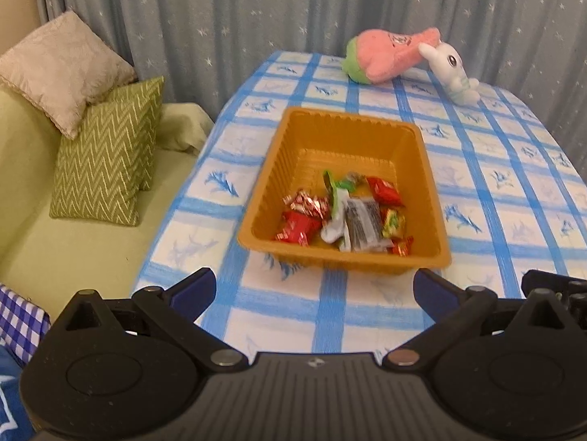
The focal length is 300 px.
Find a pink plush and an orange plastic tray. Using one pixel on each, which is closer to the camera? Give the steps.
Pink plush: at (385, 54), depth ≈ 61.9 cm
Orange plastic tray: at (313, 140), depth ≈ 48.3 cm
Depths: 48.3 < 61.9
Answer: orange plastic tray
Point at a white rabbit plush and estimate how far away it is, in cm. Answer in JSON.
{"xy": [445, 63], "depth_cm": 59.4}
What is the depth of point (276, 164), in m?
0.377
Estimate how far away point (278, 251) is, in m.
0.278
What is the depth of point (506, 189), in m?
0.462
